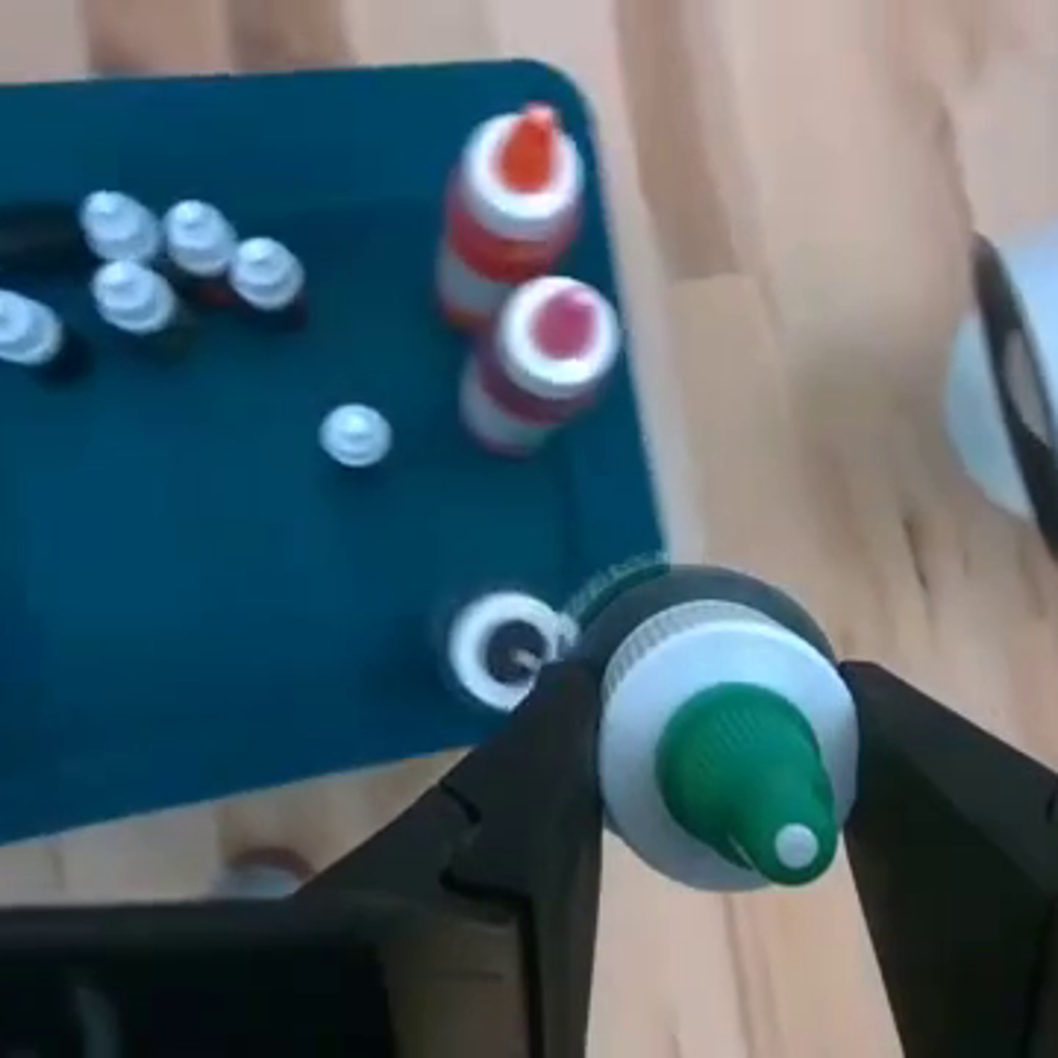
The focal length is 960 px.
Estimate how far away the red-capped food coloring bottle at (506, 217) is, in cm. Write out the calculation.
True size ~ 3.4 cm
Endpoints: (449, 209), (576, 228)
Size in the image = sqrt((576 - 449)**2 + (228 - 209)**2) = 128 px
Distance = focal length * true size / size in the image = 960 * 3.4 / 128 = 25.5 cm
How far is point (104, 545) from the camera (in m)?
0.298
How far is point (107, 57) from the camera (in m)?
0.310
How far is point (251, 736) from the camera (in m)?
0.305
